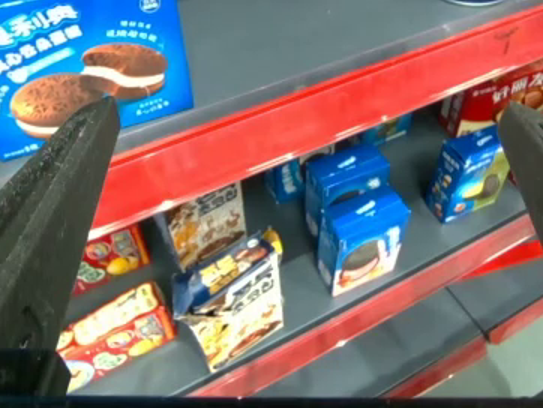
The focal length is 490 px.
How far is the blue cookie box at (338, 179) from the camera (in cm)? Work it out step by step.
Physical size ≈ 11.9 cm
Opposite edges: (305, 203), (378, 152)
Size in pixels = sqrt((378 - 305)^2 + (203 - 152)^2) = 89 px
Distance = focal length * physical size / size in pixels = 490 * 11.9 / 89 = 65.5 cm
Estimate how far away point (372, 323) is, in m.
0.654
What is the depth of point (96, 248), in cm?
60.5
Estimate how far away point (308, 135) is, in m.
0.311
